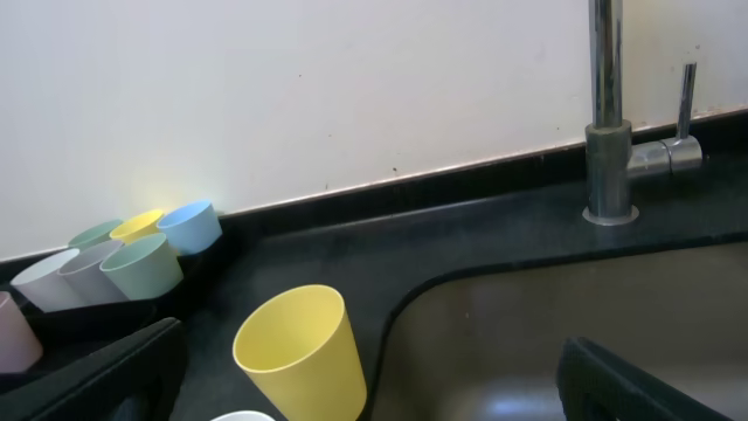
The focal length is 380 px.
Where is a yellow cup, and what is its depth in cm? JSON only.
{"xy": [297, 344], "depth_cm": 28.4}
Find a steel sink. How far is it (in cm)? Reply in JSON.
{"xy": [527, 316], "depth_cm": 34.9}
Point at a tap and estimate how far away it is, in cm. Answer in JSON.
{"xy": [608, 129], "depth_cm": 34.9}
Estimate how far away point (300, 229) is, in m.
0.558
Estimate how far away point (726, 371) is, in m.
0.283
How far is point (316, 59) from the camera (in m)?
0.459
